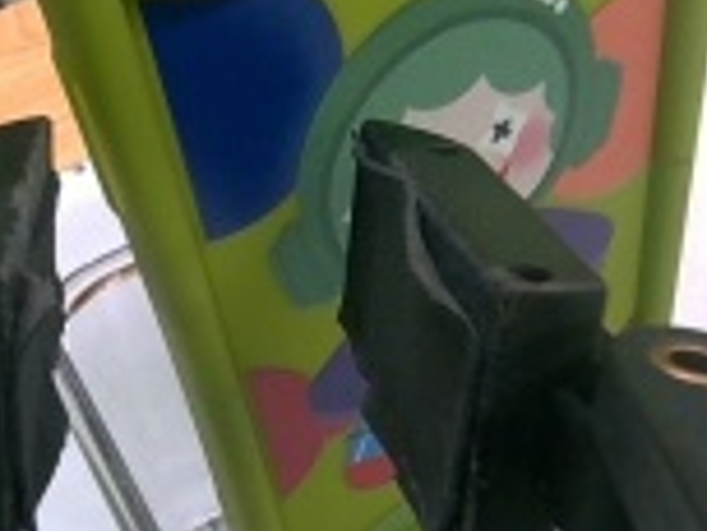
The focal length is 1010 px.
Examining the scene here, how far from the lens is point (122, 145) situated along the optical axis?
0.291 feet

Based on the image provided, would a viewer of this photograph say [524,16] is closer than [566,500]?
No

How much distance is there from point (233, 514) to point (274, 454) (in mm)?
16

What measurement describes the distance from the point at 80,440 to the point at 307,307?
89 mm

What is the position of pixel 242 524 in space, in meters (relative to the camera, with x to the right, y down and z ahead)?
(-0.016, 0.037, 0.145)

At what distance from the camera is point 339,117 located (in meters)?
0.101

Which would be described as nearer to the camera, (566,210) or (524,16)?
(524,16)

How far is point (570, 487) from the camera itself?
83 millimetres

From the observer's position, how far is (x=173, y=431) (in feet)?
0.621

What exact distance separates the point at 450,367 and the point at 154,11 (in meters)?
0.039

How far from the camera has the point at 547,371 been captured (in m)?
0.083

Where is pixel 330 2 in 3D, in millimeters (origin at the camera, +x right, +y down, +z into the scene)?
(-3, -26, 101)

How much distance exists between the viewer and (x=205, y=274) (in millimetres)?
109

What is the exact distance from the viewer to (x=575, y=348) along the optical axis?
0.270 ft

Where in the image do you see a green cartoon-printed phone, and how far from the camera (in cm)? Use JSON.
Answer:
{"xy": [455, 39], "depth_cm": 10.7}

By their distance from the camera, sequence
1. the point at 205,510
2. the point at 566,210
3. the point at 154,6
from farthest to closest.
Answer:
the point at 205,510 → the point at 566,210 → the point at 154,6

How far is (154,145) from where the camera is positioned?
0.090 meters

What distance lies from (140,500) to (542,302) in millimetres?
120
